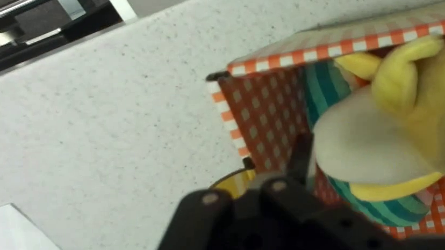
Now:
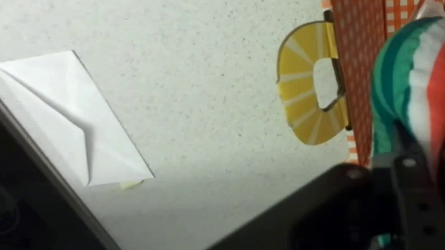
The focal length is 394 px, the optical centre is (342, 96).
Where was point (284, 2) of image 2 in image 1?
[219, 127]
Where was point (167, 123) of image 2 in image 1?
out of view
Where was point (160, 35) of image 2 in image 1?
[98, 176]
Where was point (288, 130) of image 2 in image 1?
hidden
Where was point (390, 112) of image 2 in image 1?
moved
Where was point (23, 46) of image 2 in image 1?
out of view
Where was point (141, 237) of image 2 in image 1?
out of view
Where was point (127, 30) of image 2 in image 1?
[62, 177]
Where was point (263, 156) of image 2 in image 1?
out of view
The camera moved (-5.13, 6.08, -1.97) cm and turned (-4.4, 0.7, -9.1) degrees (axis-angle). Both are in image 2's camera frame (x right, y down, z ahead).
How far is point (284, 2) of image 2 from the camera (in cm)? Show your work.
Match in image 1: (219, 127)
Lens distortion: small
Corrected for the turn = (219, 127) rotated by (4.4, -0.7, 9.1) degrees = (213, 77)
Shift in y = 77 - 2 = 75 px
Pixels from centre = 77 - 96 = -19 px
Depth = (focal length · move down - pixels from centre · move ahead) / shift = (394 · 6.08 - (-19) · (-1.97)) / 75 = (2395.52 - 37.43) / 75 = 2358.09 / 75 = 31.4 cm
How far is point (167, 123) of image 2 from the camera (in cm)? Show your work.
Match in image 1: out of view, so can't triangulate
Depth ≈ 39.7 cm
